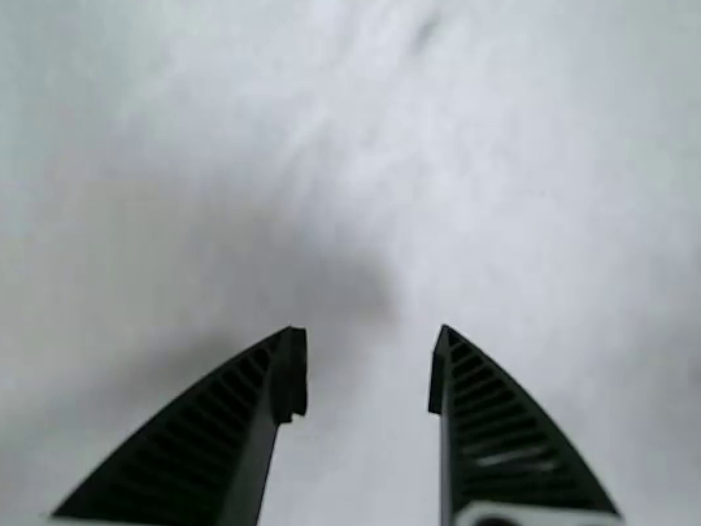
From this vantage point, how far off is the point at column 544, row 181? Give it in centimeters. It's about 15.0 centimeters away.
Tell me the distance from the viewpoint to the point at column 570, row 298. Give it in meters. The point at column 570, row 298 sits about 0.148 meters away.
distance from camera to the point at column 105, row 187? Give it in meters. About 0.140 meters from the camera.
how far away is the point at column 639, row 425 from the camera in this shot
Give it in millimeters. 146 millimeters.
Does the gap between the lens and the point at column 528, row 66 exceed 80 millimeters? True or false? True.
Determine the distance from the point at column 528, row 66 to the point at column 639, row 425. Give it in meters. Roughly 0.094 meters.
